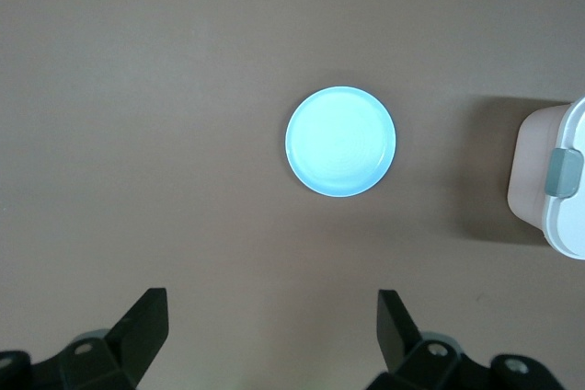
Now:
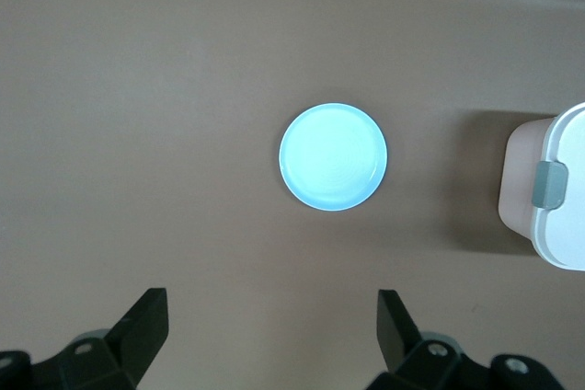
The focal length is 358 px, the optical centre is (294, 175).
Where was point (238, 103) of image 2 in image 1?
[244, 85]
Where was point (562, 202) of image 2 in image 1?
[576, 190]
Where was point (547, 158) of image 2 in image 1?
[562, 146]
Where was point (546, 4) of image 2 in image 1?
out of view
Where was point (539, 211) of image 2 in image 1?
[552, 199]
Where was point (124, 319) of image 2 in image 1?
on the gripper
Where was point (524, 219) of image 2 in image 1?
[535, 208]
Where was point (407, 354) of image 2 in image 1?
on the gripper
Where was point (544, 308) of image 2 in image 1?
[551, 299]
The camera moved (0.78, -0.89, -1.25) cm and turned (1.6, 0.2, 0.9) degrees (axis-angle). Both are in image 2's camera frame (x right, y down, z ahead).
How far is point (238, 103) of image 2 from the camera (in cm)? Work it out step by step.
Same point in image 1: (244, 85)
Lens distortion: small
Corrected for the turn = (244, 85) rotated by (-1.6, -0.2, -0.9) degrees = (242, 96)
Disparity in y = 96 - 103 = -7 px, too small to triangulate
Estimated depth ~ 62.0 cm
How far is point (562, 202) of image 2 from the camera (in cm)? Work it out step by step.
Same point in image 1: (576, 190)
Lens distortion: small
Corrected for the turn = (576, 190) rotated by (-1.6, -0.2, -0.9) degrees = (575, 196)
Disparity in x = 575 - 562 = 13 px
Pixels from centre = 575 - 294 = 281 px
Depth = (focal length * move right - pixels from centre * move ahead) / disparity = (358 * 0.78 - 281 * (-1.25)) / 13 = (279.24 - (-351.25)) / 13 = 630.49 / 13 = 48.5 cm
